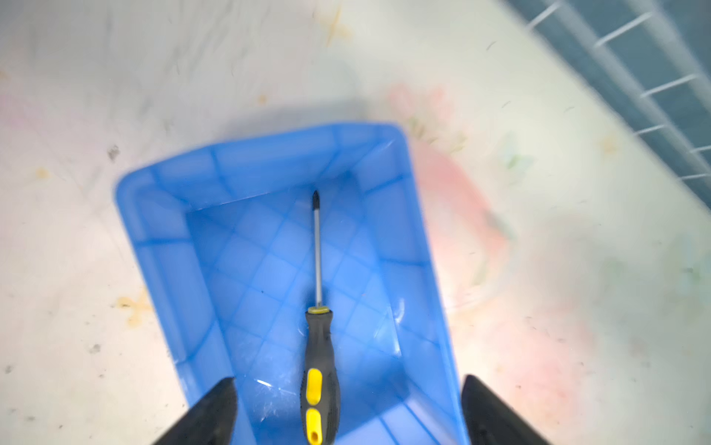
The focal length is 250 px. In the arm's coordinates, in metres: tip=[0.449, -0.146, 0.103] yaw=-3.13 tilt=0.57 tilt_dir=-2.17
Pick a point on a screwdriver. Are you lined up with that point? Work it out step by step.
Screwdriver: pixel (319, 347)
Where the gripper would land: (304, 310)
Offset right in the image: about 0.009 m
Offset up in the image: about -0.022 m
Image right, in the arm's axes = (cos(yaw), sin(yaw)) = (cos(-3.13), sin(-3.13)) = (-1.000, -0.012)
Image up, in the arm's axes = (-sin(yaw), cos(yaw)) = (0.012, -1.000)
Move = offset right * image right + offset up * image up = 0.009 * (-1.000, -0.012) + (-0.022) * (0.012, -1.000) = (-0.009, 0.022) m
Goal = tip + move = (0.449, -0.146) + (-0.009, 0.022) = (0.440, -0.124) m
Distance to move = sqrt((-0.009)^2 + 0.022^2) = 0.024 m
Lined up (within 0.02 m)? 0.024 >= 0.02, so no
